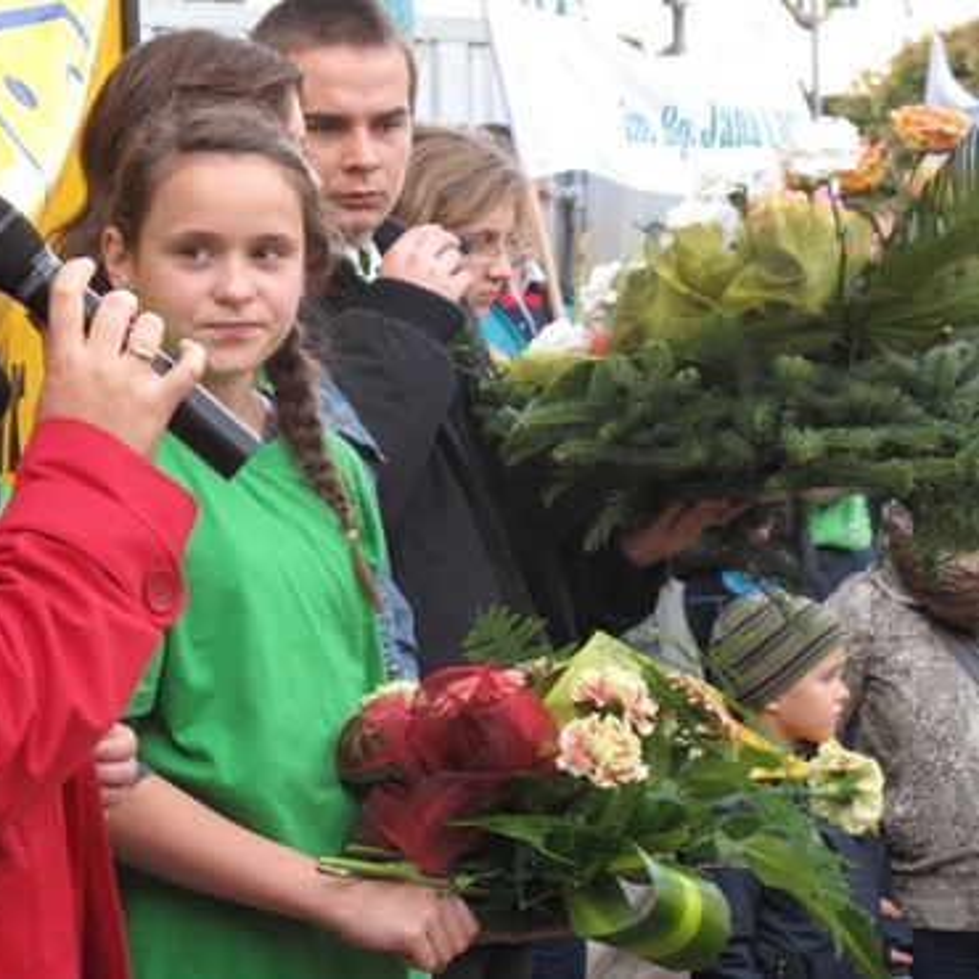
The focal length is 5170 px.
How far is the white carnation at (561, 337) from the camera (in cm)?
761.6
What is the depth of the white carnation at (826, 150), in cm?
741.8
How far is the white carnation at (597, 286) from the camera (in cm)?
767.5
